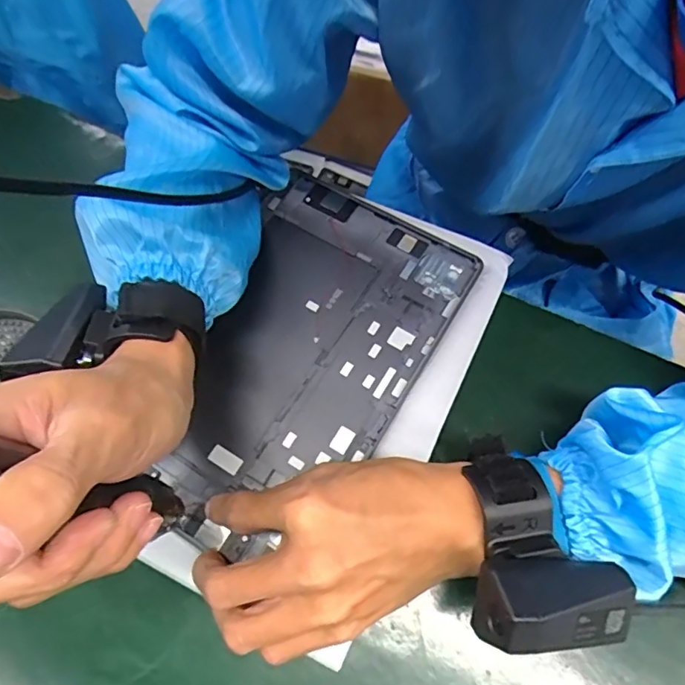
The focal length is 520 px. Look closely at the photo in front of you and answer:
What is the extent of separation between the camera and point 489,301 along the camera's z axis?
360 millimetres

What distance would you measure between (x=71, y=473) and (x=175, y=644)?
182 mm

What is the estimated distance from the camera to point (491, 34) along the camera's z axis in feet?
0.86

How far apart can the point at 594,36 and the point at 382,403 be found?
0.708 feet

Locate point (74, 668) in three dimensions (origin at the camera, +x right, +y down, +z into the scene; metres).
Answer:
(-0.142, 0.174, 0.275)

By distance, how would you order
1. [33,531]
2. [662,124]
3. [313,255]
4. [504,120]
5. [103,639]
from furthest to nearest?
[313,255] > [504,120] > [103,639] > [662,124] > [33,531]

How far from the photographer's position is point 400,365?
13.39 inches

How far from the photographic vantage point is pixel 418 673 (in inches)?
10.74

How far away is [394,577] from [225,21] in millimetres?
295

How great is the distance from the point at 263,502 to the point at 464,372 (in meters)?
0.16

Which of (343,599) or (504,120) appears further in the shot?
(504,120)

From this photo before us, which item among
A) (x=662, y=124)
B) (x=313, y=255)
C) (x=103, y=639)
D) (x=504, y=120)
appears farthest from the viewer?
(x=313, y=255)

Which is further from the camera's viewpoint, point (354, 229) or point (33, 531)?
point (354, 229)

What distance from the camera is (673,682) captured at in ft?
0.88

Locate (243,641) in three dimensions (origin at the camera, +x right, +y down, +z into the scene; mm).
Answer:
(-46, 137, 237)

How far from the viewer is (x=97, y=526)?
18.2 centimetres

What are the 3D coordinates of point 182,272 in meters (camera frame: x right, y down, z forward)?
(-0.082, -0.036, 0.267)

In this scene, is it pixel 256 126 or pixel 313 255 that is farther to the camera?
pixel 313 255

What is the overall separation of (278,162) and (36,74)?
40.3cm

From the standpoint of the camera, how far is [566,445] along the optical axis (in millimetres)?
269

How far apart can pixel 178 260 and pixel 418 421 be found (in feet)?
0.57

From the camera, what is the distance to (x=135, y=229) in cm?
26.0

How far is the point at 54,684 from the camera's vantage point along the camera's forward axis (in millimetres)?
272
